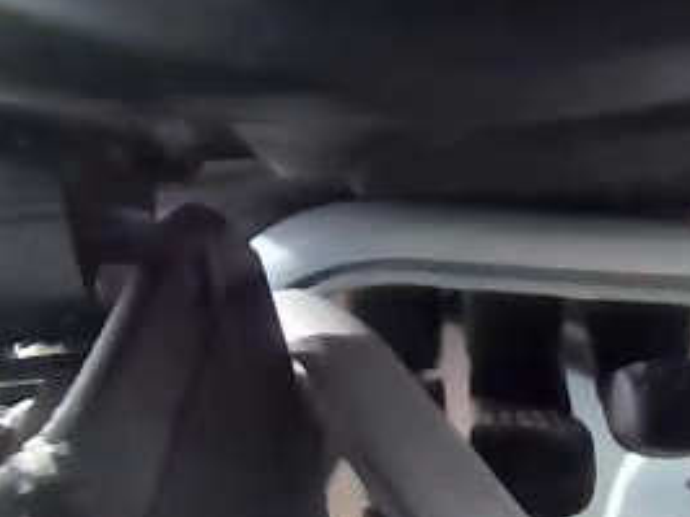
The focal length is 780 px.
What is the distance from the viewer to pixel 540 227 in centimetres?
9.0

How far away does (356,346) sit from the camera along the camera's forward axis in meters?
0.09

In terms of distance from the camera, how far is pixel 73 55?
5.4cm

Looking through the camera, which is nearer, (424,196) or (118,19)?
(118,19)

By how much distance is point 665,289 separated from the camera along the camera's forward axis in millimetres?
96

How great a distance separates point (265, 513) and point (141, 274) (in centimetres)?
2.5

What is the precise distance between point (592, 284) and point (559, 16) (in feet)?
0.16

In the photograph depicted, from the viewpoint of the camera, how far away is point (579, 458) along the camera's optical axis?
11.6cm

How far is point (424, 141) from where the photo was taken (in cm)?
6.1

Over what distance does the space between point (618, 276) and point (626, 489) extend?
8.62 inches

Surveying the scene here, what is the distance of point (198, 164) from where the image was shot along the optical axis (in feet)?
0.22

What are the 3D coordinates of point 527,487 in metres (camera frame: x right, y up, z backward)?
(0.027, -0.034, -0.113)

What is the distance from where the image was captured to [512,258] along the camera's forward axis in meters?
0.09

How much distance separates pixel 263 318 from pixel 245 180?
15 millimetres

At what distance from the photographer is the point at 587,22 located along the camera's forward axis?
0.05 m

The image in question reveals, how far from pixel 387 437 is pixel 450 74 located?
0.04 m

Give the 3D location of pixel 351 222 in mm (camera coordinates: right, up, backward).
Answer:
(1, 4, -88)

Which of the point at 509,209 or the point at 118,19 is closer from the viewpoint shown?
the point at 118,19

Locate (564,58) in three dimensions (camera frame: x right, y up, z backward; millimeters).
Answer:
(15, 14, -54)

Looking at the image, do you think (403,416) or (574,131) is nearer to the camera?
(574,131)

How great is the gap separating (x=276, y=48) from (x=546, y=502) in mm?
85
